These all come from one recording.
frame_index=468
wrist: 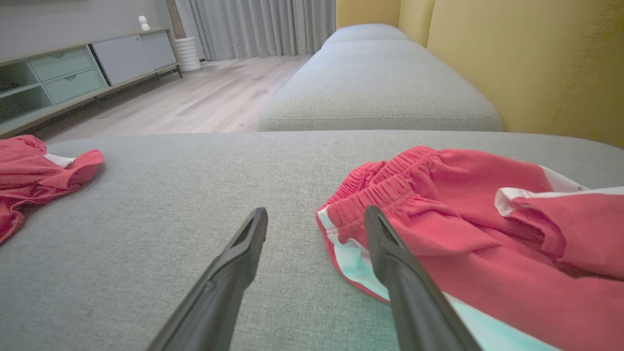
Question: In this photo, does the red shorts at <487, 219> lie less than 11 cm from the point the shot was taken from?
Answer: No.

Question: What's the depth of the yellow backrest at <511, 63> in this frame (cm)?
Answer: Approximately 50.5 cm.

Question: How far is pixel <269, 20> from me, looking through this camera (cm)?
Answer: Approximately 310.6 cm.

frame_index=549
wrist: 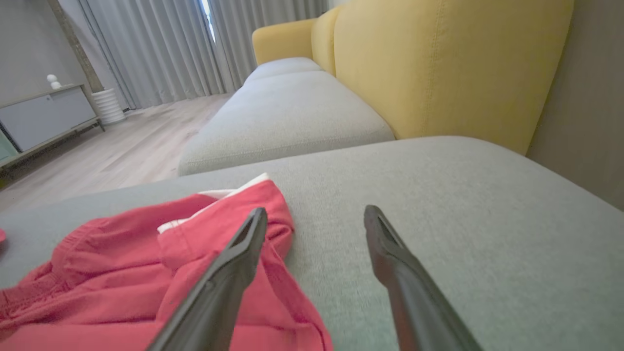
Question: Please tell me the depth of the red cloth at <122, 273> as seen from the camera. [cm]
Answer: Approximately 19.2 cm.

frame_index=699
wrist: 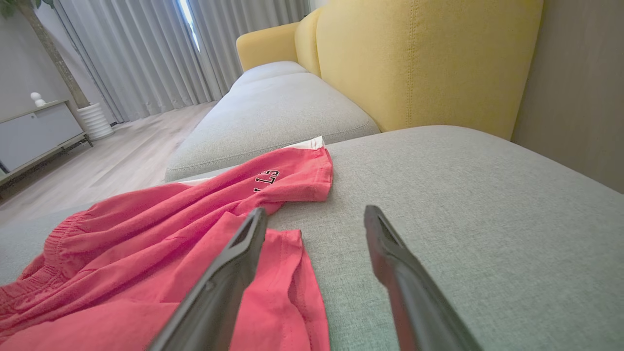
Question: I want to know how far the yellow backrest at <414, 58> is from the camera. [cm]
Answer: Approximately 47.8 cm.

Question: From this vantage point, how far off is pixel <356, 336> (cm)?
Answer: Approximately 14.5 cm.

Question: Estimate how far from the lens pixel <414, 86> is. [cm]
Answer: Approximately 50.7 cm.

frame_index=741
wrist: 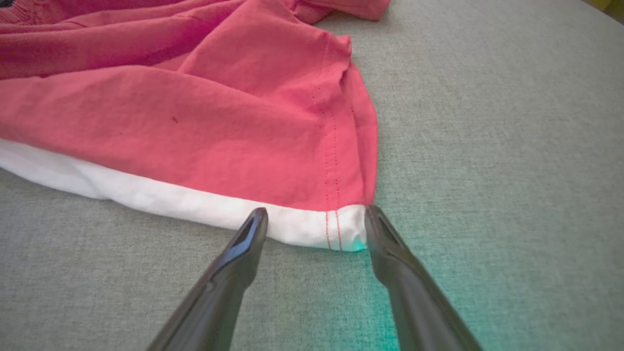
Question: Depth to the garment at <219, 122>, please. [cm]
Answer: Approximately 12.8 cm.

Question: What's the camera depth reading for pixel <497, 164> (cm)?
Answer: Approximately 12.9 cm.

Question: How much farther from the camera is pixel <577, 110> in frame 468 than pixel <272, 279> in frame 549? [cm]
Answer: 23.3 cm.

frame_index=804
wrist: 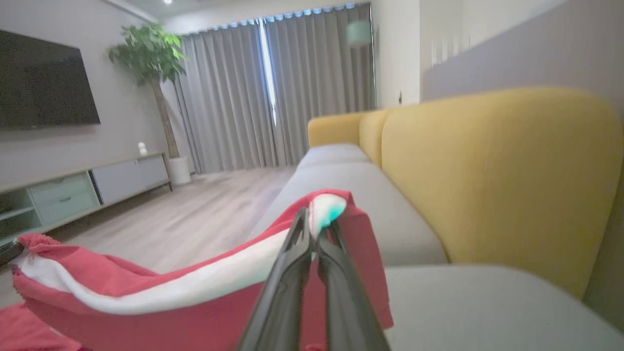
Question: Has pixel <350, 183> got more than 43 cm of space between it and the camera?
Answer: Yes.

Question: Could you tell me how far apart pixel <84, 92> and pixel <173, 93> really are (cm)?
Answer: Approximately 151.4 cm.

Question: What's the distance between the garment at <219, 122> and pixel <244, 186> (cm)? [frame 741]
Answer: Approximately 3.9 cm.

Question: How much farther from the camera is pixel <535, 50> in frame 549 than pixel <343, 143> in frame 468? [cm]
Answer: 12.1 cm.

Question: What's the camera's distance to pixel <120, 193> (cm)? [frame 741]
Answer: Approximately 11.9 cm.

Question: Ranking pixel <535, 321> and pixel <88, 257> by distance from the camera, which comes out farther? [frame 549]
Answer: Pixel <88, 257>.

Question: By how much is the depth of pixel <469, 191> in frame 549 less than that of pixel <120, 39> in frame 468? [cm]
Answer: 164.0 cm.

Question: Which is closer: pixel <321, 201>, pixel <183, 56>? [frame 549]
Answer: Pixel <321, 201>.

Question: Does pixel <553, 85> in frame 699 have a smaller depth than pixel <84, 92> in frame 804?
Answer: Yes.

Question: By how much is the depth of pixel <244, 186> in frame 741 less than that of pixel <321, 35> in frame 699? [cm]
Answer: 111.2 cm.

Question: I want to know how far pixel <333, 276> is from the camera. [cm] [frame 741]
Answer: Approximately 10.9 cm.

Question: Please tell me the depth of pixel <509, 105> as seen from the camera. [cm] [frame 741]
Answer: Approximately 15.1 cm.

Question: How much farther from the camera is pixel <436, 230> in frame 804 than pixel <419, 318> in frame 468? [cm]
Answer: 61.7 cm.

